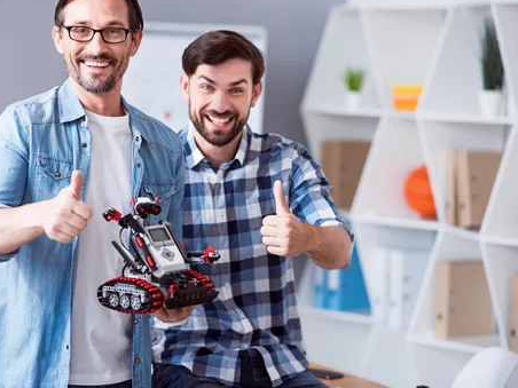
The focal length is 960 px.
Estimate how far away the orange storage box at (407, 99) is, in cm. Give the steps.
Edges: (391, 90), (421, 90)
Actual size ≈ 14.1 cm
Size in pixels = 421 − 391 = 30 px
Depth = focal length × actual size / size in pixels = 960 × 14.1 / 30 = 451.2 cm
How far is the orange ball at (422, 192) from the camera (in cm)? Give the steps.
Edges: (417, 167), (429, 219)
Actual size ≈ 24.9 cm
Size in pixels = √((429 − 417)² + (219 − 167)²) = 53 px
Depth = focal length × actual size / size in pixels = 960 × 24.9 / 53 = 451.0 cm
